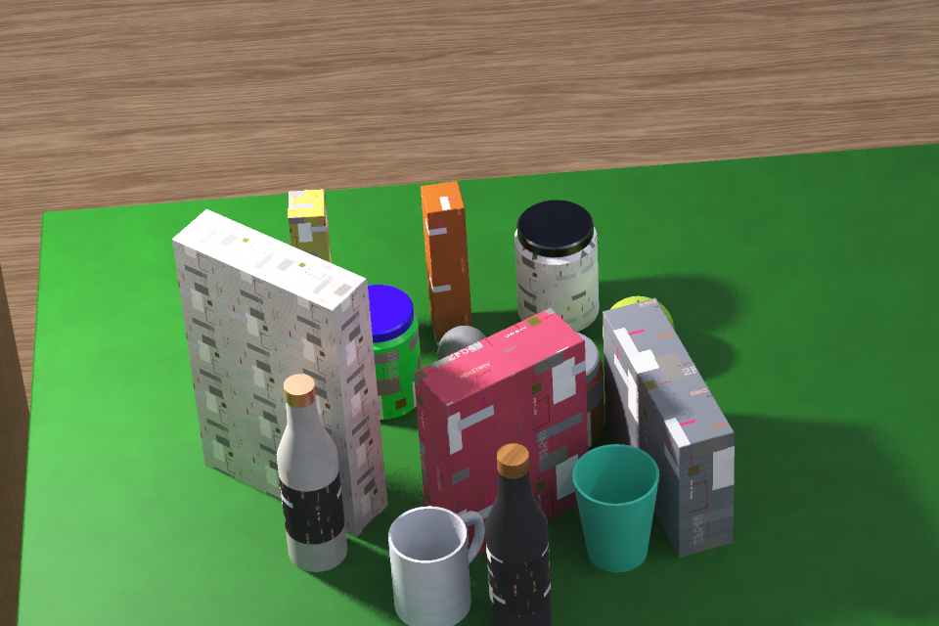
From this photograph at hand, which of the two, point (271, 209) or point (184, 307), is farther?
point (271, 209)

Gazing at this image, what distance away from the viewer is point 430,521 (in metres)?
3.038

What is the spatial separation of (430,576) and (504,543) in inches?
3.86

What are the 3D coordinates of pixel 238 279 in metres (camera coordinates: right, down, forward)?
(-0.225, -0.033, 2.992)

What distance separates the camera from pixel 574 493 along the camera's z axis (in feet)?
10.302

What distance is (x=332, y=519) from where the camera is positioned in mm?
3064

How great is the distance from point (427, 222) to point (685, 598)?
0.490 m

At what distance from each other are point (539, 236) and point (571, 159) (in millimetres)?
1451

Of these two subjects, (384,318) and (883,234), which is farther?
(883,234)

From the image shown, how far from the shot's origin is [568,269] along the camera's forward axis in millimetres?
3280

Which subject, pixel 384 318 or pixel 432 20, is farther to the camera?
pixel 432 20

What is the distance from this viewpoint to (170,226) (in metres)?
3.519

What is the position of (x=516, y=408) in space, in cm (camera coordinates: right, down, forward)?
(4.6, 9.3, 301.3)

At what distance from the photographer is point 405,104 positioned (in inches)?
190.61

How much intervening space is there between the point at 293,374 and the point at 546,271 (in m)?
0.372

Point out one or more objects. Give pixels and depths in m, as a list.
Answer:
- jar (558, 262): 3.273 m
- box (500, 410): 3.000 m

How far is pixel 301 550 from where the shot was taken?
3.086 metres

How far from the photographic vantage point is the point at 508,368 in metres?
2.988
